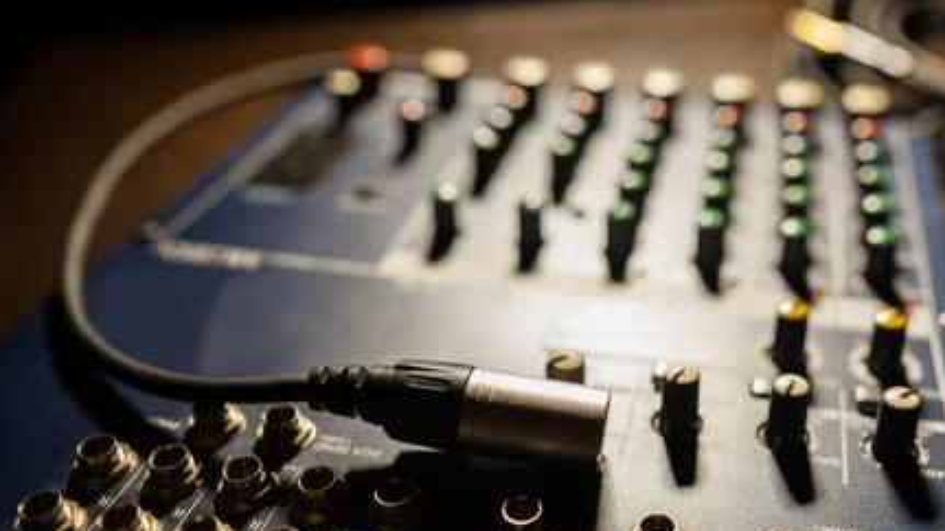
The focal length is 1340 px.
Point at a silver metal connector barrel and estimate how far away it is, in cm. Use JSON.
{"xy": [531, 417], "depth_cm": 29.6}
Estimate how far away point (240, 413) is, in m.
0.319
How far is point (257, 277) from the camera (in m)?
0.379
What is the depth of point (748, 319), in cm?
36.5
